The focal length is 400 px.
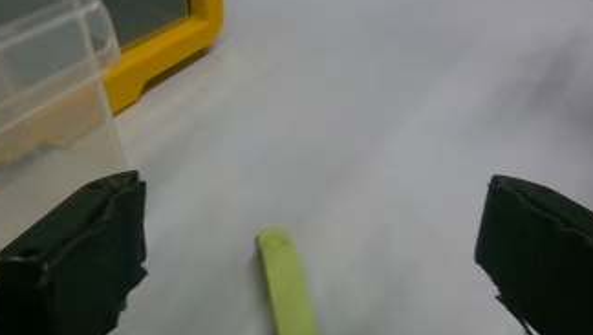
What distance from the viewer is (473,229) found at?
7.21 inches

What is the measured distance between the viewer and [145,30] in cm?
22.2

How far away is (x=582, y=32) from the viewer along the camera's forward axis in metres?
0.317

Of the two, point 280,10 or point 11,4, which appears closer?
point 11,4

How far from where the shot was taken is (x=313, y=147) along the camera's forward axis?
212mm

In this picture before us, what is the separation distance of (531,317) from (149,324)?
0.399ft

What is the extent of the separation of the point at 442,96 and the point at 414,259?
0.122 meters

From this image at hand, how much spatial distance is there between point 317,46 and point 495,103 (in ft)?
0.393

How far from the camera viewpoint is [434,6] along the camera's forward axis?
335 mm

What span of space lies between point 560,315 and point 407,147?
0.149 m

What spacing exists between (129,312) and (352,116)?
0.154 m

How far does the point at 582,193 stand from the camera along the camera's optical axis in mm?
203

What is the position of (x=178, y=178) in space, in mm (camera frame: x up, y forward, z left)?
(-5, 191, 58)

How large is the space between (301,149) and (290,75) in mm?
66

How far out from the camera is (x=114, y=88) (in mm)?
208

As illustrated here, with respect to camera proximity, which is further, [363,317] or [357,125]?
[357,125]

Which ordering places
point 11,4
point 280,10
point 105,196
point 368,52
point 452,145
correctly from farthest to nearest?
point 280,10 > point 368,52 > point 452,145 > point 11,4 > point 105,196

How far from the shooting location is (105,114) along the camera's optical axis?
118 mm

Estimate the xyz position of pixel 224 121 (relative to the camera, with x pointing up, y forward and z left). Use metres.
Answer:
(0.025, 0.221, 0.041)

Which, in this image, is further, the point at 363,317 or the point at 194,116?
the point at 194,116

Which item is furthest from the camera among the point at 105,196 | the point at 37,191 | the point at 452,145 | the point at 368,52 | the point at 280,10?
the point at 280,10

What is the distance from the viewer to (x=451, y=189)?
199mm

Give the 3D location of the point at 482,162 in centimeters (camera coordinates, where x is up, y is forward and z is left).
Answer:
(0.3, 21.3, -9.7)
